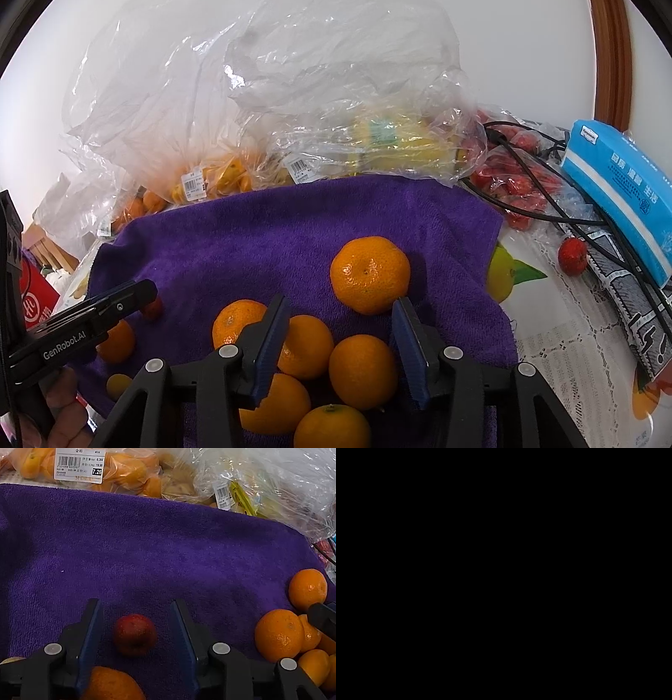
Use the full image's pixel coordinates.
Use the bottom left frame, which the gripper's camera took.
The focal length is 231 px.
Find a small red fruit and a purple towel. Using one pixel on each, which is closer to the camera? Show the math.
Small red fruit: at (134, 634), depth ~ 11.8 cm
Purple towel: at (103, 549), depth ~ 18.1 cm
Comparison: 11.8 < 18.1
Closer: small red fruit
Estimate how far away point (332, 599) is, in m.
0.175
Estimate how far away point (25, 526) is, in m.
0.160
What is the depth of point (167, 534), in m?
0.205
